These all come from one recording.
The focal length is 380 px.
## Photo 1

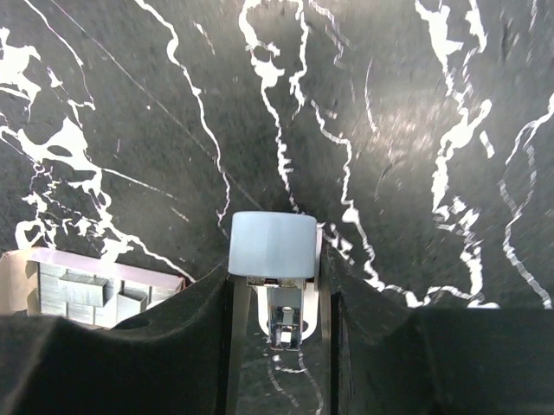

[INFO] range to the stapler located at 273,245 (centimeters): 13
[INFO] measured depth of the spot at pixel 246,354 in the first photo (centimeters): 20
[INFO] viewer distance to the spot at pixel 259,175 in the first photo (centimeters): 16
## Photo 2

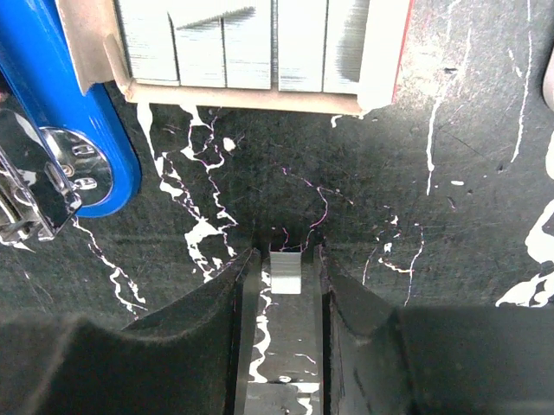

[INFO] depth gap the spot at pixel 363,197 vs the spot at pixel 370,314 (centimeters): 5
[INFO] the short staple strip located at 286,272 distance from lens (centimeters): 15
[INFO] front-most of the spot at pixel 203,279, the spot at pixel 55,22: spot at pixel 55,22
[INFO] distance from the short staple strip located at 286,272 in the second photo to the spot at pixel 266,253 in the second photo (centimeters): 1
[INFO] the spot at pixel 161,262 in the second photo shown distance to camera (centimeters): 16
